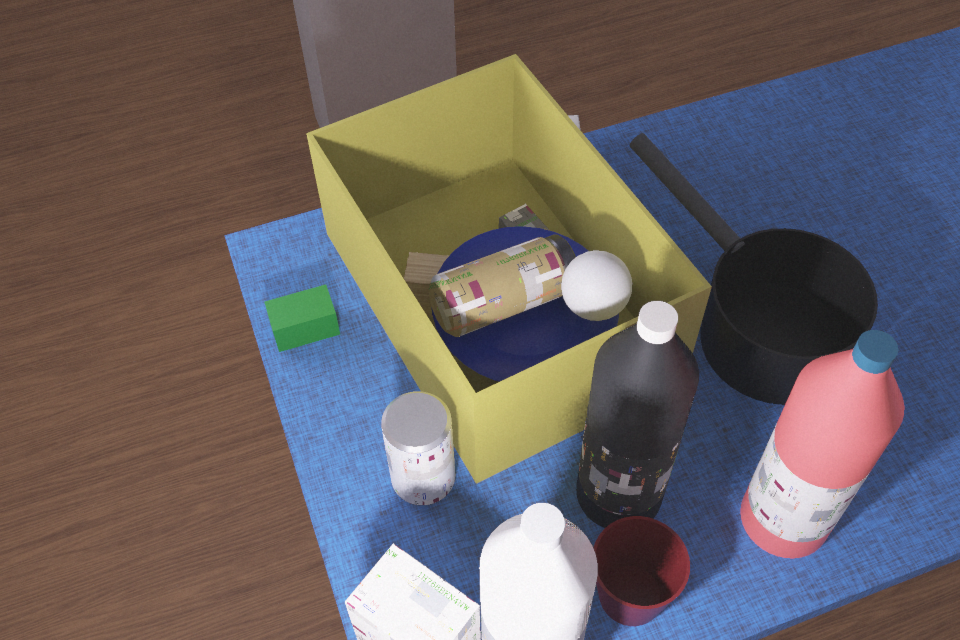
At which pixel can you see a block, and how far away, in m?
(302, 318), 1.144 m

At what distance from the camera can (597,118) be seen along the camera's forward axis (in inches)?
104.97

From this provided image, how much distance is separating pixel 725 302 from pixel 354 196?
1.473ft

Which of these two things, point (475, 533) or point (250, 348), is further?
point (250, 348)

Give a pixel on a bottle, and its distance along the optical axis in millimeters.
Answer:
(537,578), 734 millimeters

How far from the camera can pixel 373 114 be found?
114.8 cm

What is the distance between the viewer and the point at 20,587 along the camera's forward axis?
1971 millimetres

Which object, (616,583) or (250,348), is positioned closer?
(616,583)

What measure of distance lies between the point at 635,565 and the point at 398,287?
35.6 cm

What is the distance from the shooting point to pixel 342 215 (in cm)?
113.2

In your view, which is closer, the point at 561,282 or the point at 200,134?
the point at 561,282

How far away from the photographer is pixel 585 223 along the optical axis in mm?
1202

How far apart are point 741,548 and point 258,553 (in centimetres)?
121.1

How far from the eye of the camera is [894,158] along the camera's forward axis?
1.327 metres

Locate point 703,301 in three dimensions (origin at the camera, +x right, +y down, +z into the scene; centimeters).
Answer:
(21.8, -1.8, 101.9)

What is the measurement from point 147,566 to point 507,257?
4.116ft

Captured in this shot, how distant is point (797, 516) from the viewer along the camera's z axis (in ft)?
3.118

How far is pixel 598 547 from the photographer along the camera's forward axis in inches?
37.39

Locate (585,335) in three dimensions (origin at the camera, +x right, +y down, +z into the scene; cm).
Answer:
(11.2, 1.6, 110.5)
